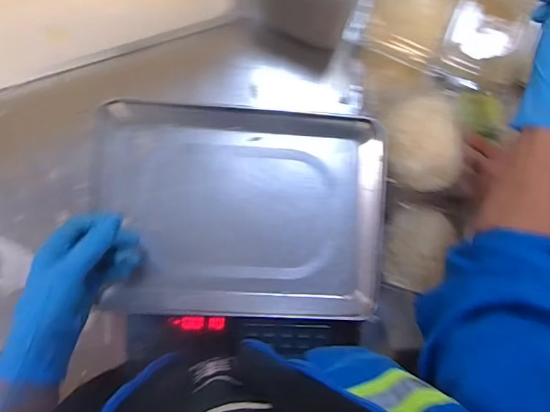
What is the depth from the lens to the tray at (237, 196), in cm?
52.0
